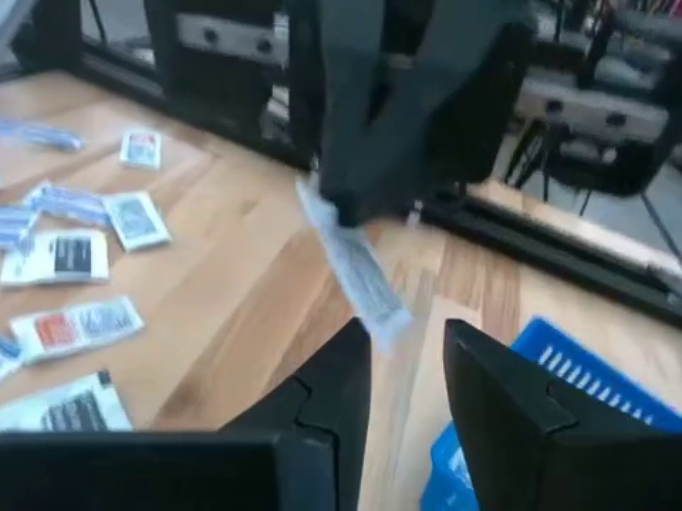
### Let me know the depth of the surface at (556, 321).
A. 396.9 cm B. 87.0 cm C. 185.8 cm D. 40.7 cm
D. 40.7 cm

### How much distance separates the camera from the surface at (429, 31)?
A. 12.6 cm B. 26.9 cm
A. 12.6 cm

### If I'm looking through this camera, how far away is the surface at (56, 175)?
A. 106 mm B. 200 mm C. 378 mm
C. 378 mm

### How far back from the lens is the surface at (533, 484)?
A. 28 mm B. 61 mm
B. 61 mm

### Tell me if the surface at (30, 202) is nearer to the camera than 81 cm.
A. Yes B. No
A. Yes

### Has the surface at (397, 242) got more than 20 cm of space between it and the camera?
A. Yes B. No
A. Yes

